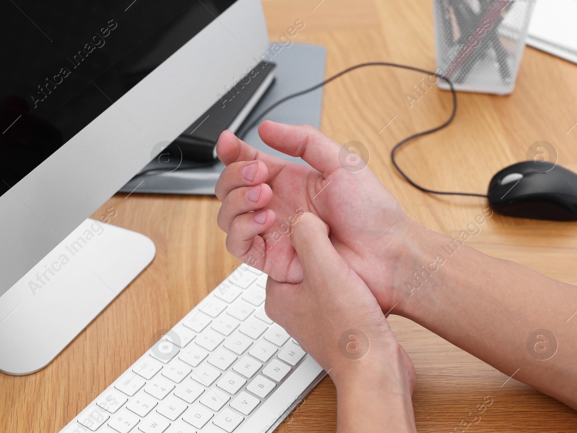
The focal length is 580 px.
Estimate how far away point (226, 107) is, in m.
0.873
